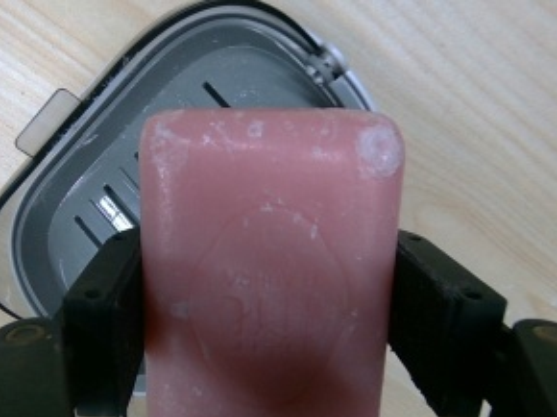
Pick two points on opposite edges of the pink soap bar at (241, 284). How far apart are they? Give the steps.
True size ≈ 4.9 cm
Edge pixels: (145, 284), (390, 284)
Size in pixels = 390 - 145 = 245 px
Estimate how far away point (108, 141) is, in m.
0.141
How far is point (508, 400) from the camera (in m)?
0.065
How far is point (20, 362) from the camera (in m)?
0.062
